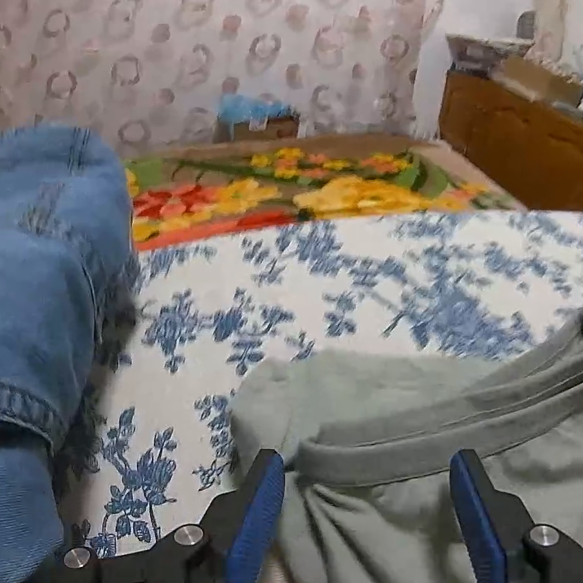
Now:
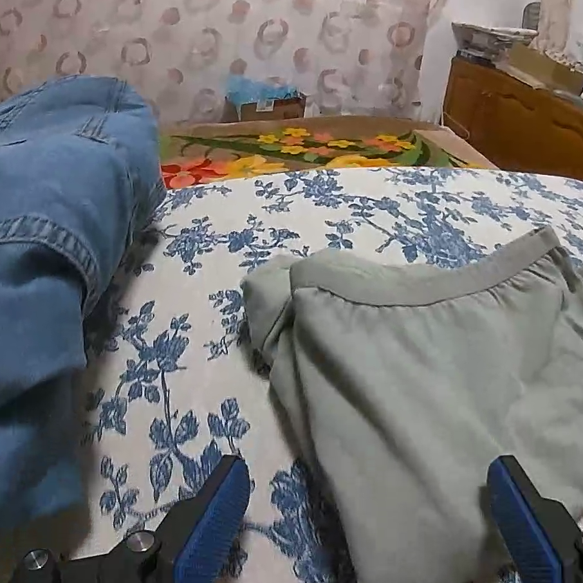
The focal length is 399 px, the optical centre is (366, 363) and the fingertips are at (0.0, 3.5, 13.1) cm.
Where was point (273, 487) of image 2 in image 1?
out of view
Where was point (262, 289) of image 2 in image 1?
[253, 421]
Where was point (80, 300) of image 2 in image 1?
[44, 456]
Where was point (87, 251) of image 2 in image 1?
[40, 402]
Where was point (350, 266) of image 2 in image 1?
[356, 371]
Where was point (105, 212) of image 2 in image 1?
[59, 333]
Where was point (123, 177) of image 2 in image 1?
[80, 278]
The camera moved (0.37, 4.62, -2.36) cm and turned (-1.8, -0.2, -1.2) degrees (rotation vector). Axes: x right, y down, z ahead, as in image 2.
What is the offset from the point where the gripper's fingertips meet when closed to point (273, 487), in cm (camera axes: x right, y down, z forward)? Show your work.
Same point in image 1: out of view, so can't triangulate
Depth by eye ≈ 13.5 cm
Right of the camera ≈ -3.3 cm
Down from the camera ≈ 4.4 cm
Offset = (right, down, depth) - fingertips = (-3.3, 4.4, 13.5) - (0.0, 3.5, 13.1) = (-3.3, 0.9, 0.4) cm
Between the fingers? maybe
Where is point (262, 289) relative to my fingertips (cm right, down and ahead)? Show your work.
Same point in image 1: (253, 421)
Lens distortion: small
Corrected for the turn = (253, 421) rotated by (1.8, 0.2, 1.2) degrees = (254, 406)
Shift in y = 406 - 289 = 117 px
Pixels from centre = 406 - 363 = 43 px
Depth = (focal length × move down - pixels from centre × move ahead) / shift = (399 × 4.62 - 43 × (-2.36)) / 117 = (1843.38 - (-101.48)) / 117 = 1944.86 / 117 = 16.6 cm
Right of the camera ≈ -4.5 cm
Down from the camera ≈ -3.2 cm
Offset = (right, down, depth) - fingertips = (-4.5, -3.2, 16.6) - (0.0, 3.5, 13.1) = (-4.5, -6.7, 3.5) cm
Between the fingers? no
